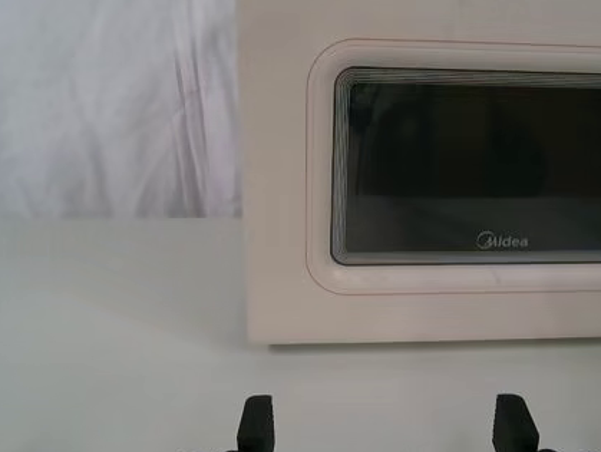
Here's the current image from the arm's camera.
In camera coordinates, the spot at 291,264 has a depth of 14.1 in.
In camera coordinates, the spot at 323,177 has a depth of 13.3 in.
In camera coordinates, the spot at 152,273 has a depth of 20.3 in.
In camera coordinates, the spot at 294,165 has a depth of 13.1 in.
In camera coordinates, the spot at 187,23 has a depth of 24.7 in.
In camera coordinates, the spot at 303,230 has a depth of 13.8 in.
